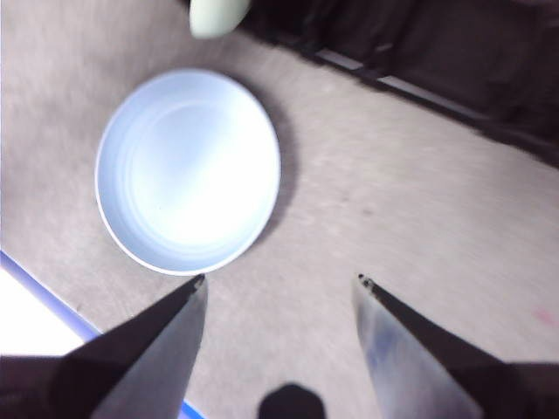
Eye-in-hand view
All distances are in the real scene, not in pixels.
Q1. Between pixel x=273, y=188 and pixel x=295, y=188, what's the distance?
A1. roughly 0.022 metres

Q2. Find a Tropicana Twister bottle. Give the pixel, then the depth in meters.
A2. I can't tell, because I don't see any Tropicana Twister bottle.

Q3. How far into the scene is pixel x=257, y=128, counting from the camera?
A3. 0.379 metres from the camera.

